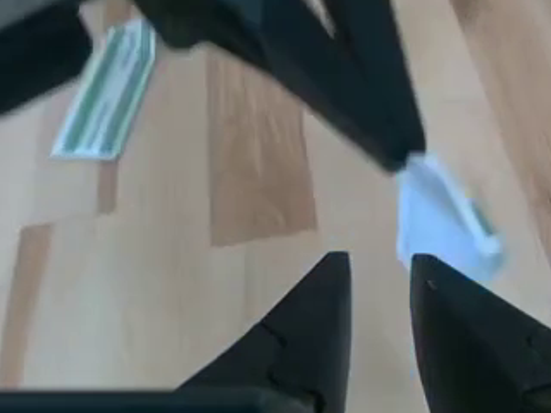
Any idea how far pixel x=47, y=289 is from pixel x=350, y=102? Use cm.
18.4
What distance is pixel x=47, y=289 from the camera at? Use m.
0.248
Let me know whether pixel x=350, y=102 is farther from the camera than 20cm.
No.
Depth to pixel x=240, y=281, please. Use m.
0.232
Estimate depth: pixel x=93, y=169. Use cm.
27.6
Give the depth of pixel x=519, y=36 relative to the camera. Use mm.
268
